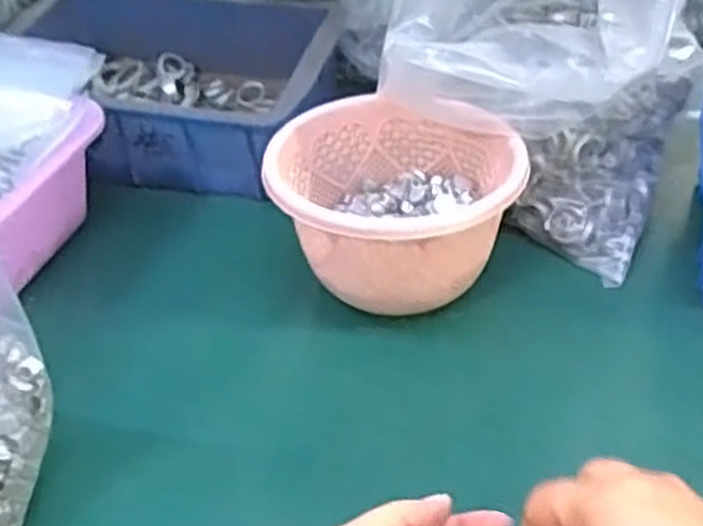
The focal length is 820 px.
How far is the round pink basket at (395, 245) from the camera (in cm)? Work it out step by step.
Edge pixels: (261, 180), (528, 180)
Physical span ≈ 16.5 cm
Apparent span = 528 - 261 = 267 px
Distance from the camera = focal length × physical span / apparent span = 820 × 16.5 / 267 = 50.7 cm
